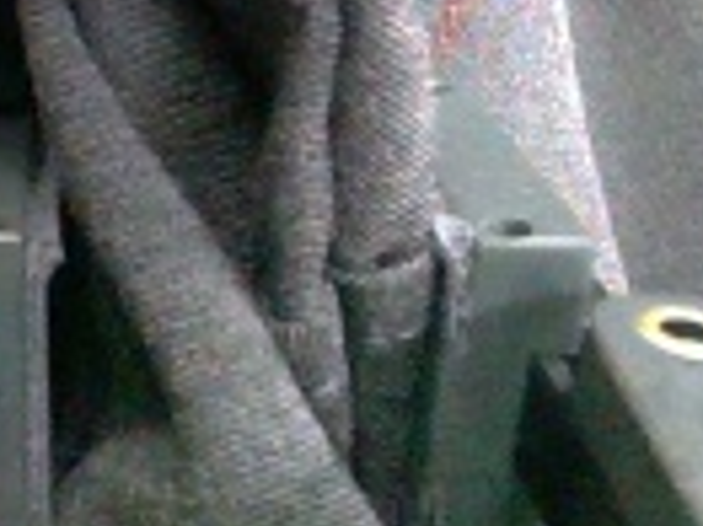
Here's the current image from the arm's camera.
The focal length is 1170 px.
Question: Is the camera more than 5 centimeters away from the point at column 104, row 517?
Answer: Yes.

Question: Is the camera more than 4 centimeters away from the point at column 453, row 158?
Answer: Yes.

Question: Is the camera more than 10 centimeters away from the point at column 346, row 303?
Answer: No.

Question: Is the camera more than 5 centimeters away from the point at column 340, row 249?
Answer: Yes.

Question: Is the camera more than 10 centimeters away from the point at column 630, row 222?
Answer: Yes.

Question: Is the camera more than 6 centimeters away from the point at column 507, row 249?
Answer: Yes.

